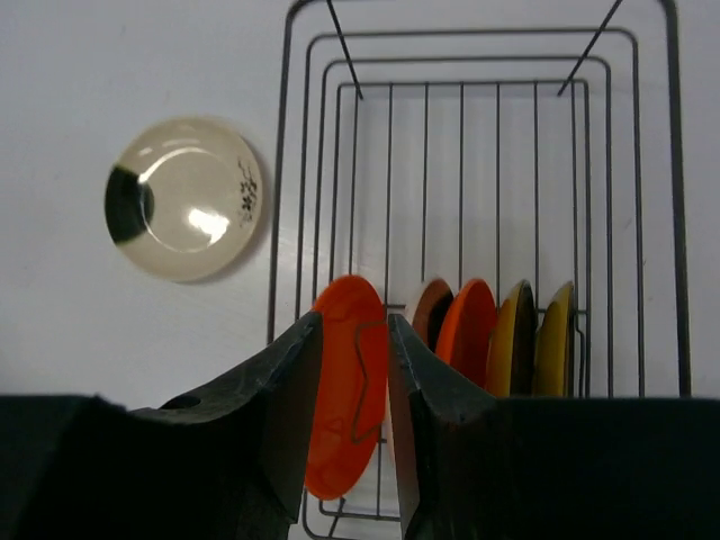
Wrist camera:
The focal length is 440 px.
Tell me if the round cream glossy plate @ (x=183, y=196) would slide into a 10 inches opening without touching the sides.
Yes.
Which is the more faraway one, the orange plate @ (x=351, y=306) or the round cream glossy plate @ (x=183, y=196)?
The round cream glossy plate.
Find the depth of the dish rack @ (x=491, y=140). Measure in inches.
~15.2 inches.
